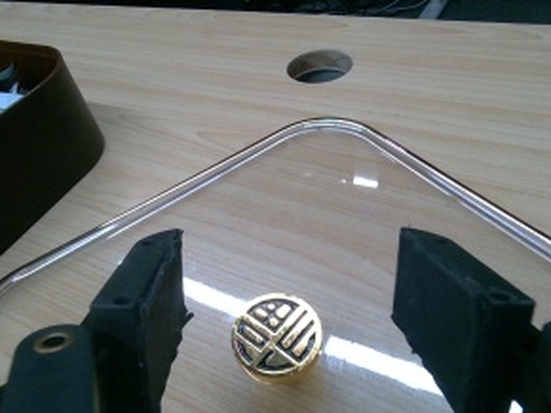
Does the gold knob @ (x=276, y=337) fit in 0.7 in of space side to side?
no
